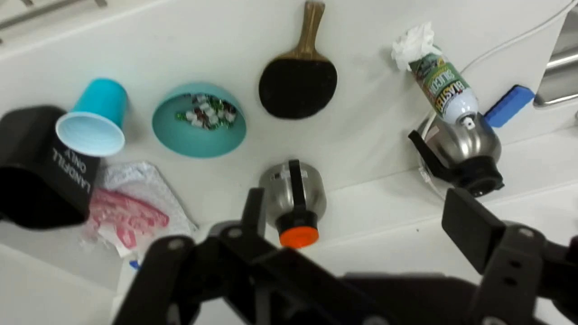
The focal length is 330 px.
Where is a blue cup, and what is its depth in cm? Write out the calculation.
Pixel: (89, 127)
Opposite edges: (75, 150), (126, 92)
Span in pixels = √((126 - 75)² + (150 - 92)²) = 77 px
Physical span ≈ 12.3 cm
Depth = focal length · physical span / span in pixels = 330 · 12.3 / 77 = 52.7 cm
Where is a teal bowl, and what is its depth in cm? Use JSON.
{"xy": [197, 142], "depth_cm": 66.4}
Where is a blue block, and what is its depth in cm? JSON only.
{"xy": [516, 98], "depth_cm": 68.3}
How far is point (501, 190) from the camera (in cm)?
81.2
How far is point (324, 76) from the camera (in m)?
0.588
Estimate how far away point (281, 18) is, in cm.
50.7
